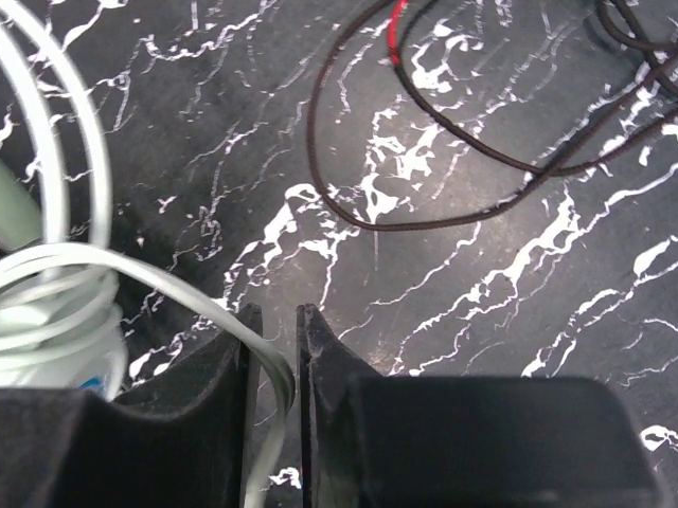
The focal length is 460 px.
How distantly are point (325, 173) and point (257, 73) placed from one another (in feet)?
0.262

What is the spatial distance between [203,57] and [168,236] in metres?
0.126

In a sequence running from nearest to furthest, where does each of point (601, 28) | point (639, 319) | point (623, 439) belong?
point (623, 439) < point (601, 28) < point (639, 319)

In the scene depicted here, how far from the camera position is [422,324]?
325 mm

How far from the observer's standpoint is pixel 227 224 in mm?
321

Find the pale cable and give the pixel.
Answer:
(168,280)

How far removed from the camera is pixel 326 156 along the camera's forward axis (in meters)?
0.309

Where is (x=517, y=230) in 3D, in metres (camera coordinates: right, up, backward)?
(0.116, 0.016, -0.310)

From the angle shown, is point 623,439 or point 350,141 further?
point 350,141

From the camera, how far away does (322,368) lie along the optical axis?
0.293 feet

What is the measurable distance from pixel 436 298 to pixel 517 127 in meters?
0.122

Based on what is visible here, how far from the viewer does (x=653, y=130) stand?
0.964 ft

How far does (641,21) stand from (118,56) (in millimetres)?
332

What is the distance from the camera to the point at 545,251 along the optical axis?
0.312 metres

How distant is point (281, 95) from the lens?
0.999ft

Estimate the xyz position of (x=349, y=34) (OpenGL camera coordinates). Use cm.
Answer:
(0.6, 14.0, -29.5)

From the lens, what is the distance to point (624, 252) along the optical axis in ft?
1.013

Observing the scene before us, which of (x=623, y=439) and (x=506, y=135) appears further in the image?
(x=506, y=135)
